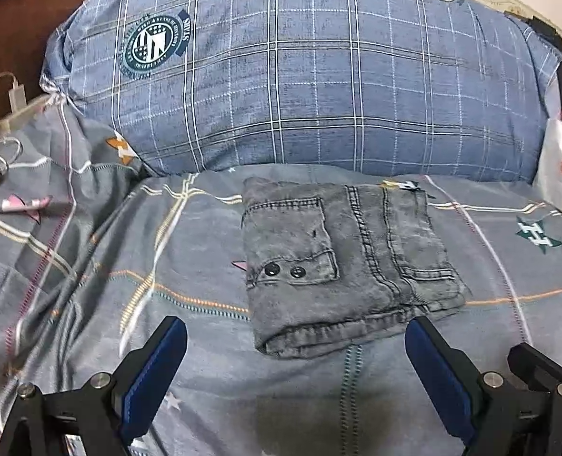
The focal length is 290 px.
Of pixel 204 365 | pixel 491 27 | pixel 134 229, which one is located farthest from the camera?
pixel 491 27

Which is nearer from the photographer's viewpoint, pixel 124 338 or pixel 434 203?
pixel 124 338

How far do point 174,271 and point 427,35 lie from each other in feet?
2.132

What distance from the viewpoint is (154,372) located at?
0.077 m

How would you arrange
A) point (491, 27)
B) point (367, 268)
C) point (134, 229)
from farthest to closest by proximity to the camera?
point (491, 27)
point (134, 229)
point (367, 268)

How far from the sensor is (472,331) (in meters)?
0.256

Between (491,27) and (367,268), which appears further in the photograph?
(491,27)

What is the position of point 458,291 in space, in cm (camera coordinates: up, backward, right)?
(-6.6, -26.6, 18.7)

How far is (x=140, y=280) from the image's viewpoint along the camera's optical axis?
307 mm

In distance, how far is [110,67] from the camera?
470 millimetres

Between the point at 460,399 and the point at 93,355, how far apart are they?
29.5 centimetres

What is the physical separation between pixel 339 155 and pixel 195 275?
377 mm

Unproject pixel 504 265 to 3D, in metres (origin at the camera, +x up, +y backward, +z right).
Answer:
(-0.051, -0.325, 0.313)

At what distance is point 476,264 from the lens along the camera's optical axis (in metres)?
0.329

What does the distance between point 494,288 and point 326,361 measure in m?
0.244

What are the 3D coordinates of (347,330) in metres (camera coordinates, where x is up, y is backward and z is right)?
(-0.089, -0.242, 0.057)

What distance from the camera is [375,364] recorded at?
233mm

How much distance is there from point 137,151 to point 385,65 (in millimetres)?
521

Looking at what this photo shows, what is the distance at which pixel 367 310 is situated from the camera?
239 mm

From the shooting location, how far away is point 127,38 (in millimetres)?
457

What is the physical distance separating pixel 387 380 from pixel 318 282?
4.34 inches

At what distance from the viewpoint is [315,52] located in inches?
19.17

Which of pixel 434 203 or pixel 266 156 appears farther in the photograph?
pixel 266 156
